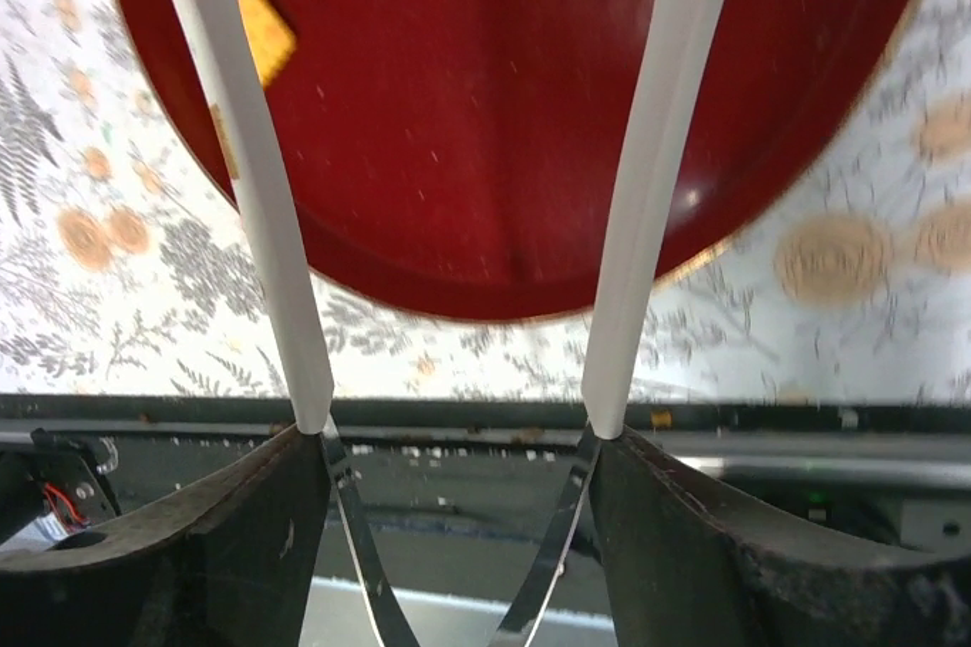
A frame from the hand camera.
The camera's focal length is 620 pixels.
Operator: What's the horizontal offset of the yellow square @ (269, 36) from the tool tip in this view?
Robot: left by 8.2 centimeters
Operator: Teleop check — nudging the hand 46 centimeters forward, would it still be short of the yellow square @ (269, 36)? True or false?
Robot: false
